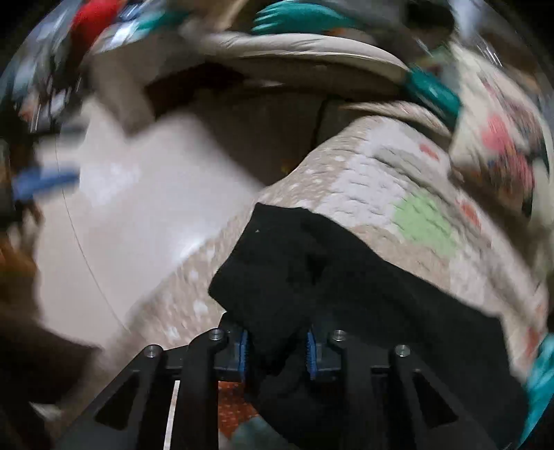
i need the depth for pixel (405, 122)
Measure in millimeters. 296mm
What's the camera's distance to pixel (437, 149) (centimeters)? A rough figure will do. 26cm
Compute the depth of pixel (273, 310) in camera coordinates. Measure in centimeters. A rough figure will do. 10cm
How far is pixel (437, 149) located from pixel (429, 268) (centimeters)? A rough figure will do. 25cm
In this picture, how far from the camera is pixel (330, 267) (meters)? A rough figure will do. 0.13m
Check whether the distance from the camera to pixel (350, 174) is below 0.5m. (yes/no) Yes
